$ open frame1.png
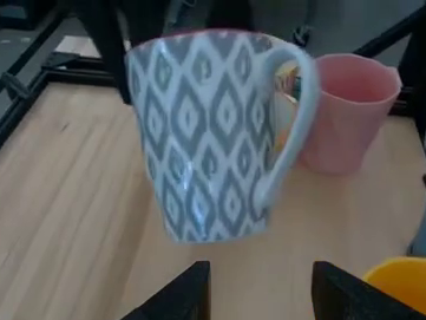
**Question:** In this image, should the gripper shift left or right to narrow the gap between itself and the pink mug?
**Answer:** right

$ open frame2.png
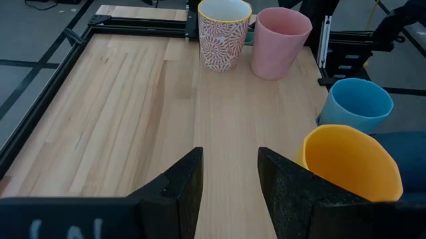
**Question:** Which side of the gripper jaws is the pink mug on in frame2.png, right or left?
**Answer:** right

